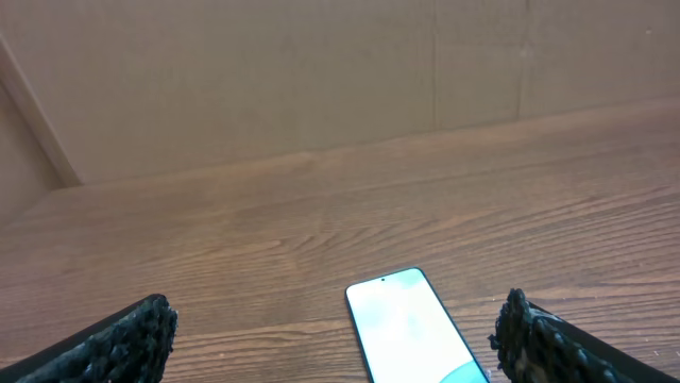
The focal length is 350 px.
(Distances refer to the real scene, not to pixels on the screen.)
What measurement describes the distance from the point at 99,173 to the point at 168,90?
22.6cm

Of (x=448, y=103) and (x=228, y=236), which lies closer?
(x=228, y=236)

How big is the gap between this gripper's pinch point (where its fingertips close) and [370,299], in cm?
21.4

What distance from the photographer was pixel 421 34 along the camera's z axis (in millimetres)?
541

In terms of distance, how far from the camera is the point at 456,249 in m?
0.35

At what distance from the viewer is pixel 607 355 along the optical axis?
0.06m

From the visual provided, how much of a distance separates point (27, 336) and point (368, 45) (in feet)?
1.82

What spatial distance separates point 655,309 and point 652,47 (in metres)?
0.52

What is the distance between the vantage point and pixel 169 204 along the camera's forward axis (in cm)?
52.9

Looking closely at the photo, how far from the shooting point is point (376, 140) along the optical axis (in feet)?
2.03

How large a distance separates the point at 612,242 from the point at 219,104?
0.57 meters

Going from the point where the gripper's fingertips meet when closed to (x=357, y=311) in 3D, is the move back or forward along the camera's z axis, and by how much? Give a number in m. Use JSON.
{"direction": "forward", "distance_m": 0.197}

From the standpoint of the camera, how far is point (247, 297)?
13.28 inches

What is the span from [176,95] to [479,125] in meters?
0.53

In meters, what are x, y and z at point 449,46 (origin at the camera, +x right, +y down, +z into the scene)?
(0.174, -0.233, 0.550)

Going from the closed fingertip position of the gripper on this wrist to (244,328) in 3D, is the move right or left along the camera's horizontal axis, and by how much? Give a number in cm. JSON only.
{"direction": "left", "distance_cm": 8.4}

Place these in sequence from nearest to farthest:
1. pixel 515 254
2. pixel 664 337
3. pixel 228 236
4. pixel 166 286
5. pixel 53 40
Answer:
pixel 664 337 < pixel 515 254 < pixel 166 286 < pixel 228 236 < pixel 53 40

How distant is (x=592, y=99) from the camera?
0.60 meters

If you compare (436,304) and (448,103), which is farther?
(448,103)

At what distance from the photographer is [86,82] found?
1.850 feet

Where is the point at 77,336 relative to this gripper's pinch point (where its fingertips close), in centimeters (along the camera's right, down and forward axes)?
(-5.2, -0.5, -2.7)

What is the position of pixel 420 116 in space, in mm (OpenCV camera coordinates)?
(138, -132, 603)

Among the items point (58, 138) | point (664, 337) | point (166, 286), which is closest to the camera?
point (664, 337)

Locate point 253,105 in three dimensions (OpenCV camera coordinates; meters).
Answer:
(-0.150, -0.147, 0.589)

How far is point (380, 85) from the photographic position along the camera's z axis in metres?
0.58

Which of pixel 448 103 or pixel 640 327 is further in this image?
pixel 448 103

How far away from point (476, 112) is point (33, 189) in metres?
0.82
